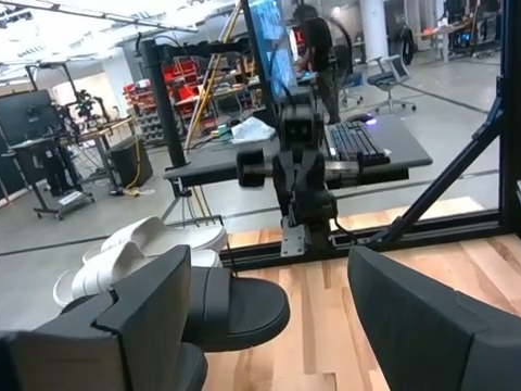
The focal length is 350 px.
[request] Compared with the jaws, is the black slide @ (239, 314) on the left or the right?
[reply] left
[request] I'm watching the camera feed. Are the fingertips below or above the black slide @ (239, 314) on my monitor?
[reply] above
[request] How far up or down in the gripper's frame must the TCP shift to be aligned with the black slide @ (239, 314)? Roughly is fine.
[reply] down 8 inches
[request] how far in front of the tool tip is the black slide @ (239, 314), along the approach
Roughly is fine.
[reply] 9 inches
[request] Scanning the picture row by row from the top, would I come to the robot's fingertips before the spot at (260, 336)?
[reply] yes
